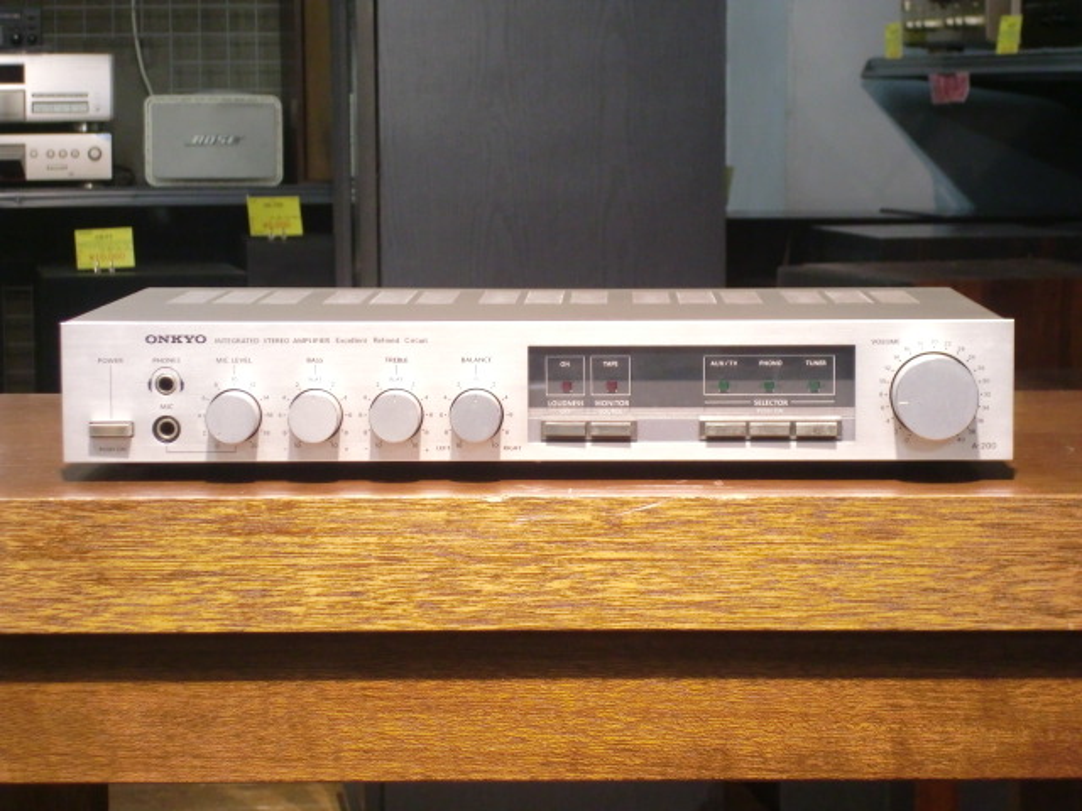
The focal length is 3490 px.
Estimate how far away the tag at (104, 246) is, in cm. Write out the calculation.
Endpoints: (74, 249), (134, 249)
Real span ≈ 9.6 cm
Span in the image = 134 − 74 = 60 px
Distance from the camera = focal length × real span ÷ span in the image = 3490 × 9.6 ÷ 60 = 558.4 cm
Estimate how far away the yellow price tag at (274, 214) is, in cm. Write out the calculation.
Endpoints: (247, 216), (302, 216)
Real span ≈ 8.9 cm
Span in the image = 302 − 247 = 55 px
Distance from the camera = focal length × real span ÷ span in the image = 3490 × 8.9 ÷ 55 = 564.7 cm
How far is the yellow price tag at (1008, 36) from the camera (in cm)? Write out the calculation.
Endpoints: (1010, 14), (1007, 54)
Real span ≈ 6.5 cm
Span in the image = √((1010 − 1007)² + (54 − 14)²) = 40 px
Distance from the camera = focal length × real span ÷ span in the image = 3490 × 6.5 ÷ 40 = 567.1 cm
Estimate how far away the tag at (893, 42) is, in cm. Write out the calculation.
Endpoints: (894, 21), (893, 59)
Real span ≈ 6.7 cm
Span in the image = √((894 − 893)² + (59 − 21)²) = 38 px
Distance from the camera = focal length × real span ÷ span in the image = 3490 × 6.7 ÷ 38 = 615.3 cm
